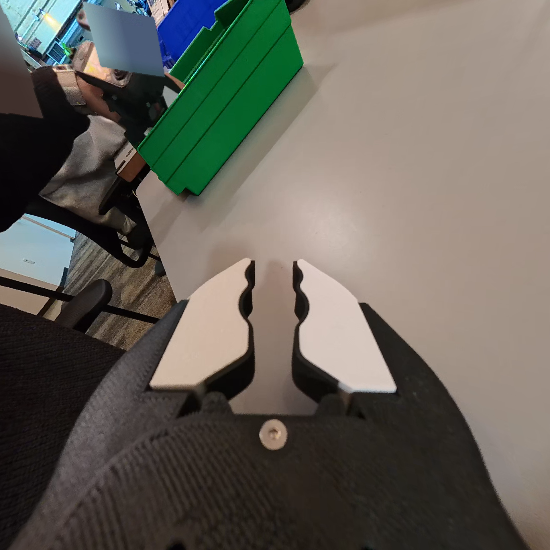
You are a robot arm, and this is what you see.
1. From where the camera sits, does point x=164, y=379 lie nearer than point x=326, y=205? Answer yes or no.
yes
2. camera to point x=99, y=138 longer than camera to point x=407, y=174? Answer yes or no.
yes
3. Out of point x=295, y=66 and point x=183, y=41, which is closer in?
point x=295, y=66
